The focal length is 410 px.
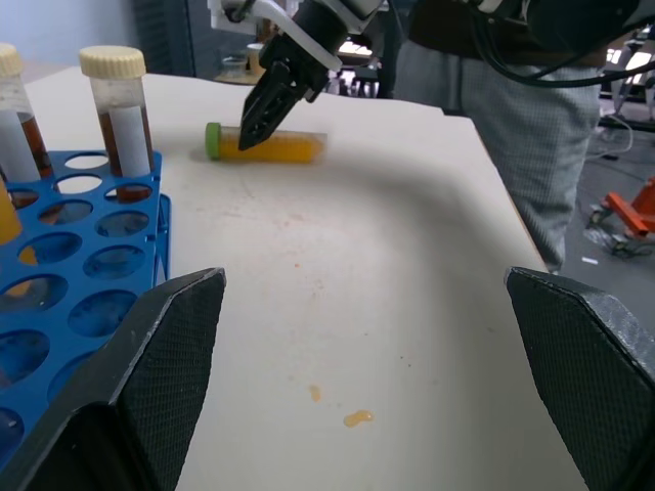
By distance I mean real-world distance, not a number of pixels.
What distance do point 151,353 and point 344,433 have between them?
13.7 cm

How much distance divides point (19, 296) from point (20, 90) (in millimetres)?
129

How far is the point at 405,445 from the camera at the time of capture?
176 mm

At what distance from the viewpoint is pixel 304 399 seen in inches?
7.53

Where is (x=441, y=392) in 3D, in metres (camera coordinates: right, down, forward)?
(0.057, 0.073, 0.199)

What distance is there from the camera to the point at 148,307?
0.235ft

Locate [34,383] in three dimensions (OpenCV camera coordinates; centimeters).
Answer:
(-10.2, 4.8, 13.9)

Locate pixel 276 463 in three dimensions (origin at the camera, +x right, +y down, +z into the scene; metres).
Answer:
(-0.021, 0.090, 0.166)

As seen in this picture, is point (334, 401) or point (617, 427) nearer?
point (617, 427)

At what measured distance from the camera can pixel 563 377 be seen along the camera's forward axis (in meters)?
0.08

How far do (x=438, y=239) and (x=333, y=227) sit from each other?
82 mm

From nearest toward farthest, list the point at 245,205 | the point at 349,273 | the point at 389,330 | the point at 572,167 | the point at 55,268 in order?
1. the point at 55,268
2. the point at 389,330
3. the point at 349,273
4. the point at 245,205
5. the point at 572,167

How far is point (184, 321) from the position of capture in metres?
0.08

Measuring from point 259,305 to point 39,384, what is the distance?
0.387 ft

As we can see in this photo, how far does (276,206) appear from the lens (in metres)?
0.33

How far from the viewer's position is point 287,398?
19.0 cm

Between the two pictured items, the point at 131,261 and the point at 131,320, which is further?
the point at 131,261

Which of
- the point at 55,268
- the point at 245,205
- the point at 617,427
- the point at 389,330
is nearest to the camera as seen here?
the point at 617,427

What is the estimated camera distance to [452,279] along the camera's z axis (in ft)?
0.90

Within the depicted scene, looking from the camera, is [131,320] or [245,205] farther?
[245,205]

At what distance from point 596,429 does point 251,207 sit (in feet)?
0.95

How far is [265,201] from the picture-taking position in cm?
33.9

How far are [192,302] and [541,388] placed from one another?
7.5 cm
